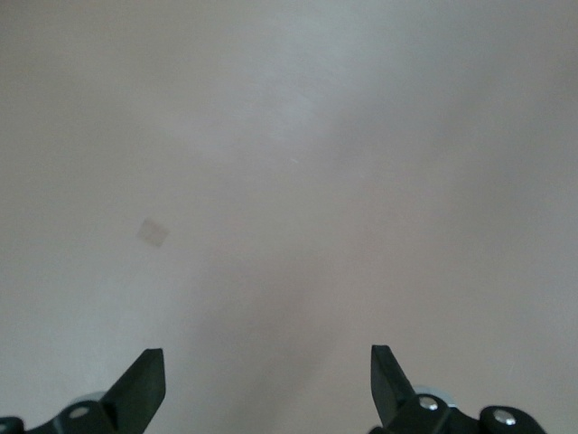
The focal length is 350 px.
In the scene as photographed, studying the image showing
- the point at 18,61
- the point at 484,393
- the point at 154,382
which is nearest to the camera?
the point at 154,382

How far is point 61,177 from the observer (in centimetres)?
37.6

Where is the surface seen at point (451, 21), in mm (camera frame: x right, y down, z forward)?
(183, -229, 399)

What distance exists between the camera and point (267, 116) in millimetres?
390

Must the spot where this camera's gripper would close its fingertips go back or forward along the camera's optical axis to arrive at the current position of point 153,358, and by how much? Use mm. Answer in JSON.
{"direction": "back", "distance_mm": 25}

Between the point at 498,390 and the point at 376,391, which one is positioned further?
the point at 498,390

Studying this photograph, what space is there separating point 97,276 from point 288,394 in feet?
0.860

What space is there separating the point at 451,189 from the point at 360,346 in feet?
0.716

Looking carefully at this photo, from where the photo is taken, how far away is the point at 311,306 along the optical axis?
0.414 metres

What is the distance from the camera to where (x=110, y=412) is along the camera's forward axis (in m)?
0.111

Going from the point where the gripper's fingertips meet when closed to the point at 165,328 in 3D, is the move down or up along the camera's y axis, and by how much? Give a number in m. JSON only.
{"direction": "down", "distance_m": 0.061}

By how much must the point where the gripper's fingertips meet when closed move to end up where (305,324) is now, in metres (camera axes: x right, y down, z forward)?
(0.027, 0.060, 0.251)

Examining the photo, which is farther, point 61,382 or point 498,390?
point 498,390

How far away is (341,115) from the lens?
39.7cm

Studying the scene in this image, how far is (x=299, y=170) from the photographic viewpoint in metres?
0.398

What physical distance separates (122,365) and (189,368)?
7.6cm

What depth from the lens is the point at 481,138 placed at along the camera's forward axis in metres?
0.414

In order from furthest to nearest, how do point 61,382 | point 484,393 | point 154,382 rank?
1. point 484,393
2. point 61,382
3. point 154,382

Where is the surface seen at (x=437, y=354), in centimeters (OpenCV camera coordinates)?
(18.2, 16.7, 43.5)

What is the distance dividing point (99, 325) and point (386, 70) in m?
0.436

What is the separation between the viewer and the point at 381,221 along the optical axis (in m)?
0.412

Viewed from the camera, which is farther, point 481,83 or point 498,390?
point 498,390

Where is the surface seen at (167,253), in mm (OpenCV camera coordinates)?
(-140, 37, 393)

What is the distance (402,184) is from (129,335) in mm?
360

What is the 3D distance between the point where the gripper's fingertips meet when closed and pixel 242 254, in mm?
242

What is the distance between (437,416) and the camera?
0.098 meters

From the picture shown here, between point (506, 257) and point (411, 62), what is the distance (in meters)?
0.262
